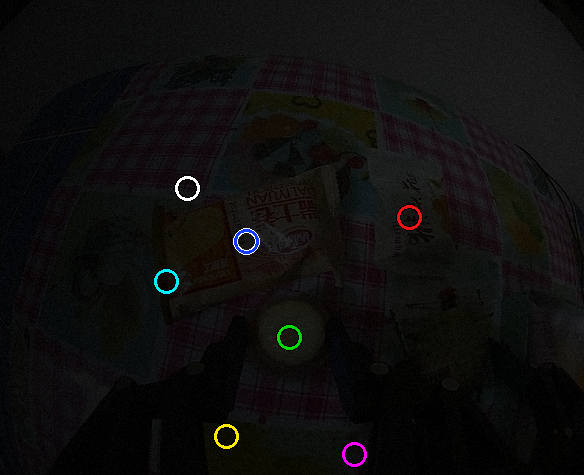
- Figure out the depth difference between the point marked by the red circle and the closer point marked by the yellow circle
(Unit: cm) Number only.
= 4.1
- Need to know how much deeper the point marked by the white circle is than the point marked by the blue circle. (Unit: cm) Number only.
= 4.1
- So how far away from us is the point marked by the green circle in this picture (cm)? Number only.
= 9.3
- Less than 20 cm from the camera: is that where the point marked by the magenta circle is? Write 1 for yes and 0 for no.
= 1
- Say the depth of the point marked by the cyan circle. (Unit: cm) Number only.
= 10.9
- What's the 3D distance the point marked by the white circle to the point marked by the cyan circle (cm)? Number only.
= 7.0
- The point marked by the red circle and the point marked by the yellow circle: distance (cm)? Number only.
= 16.3
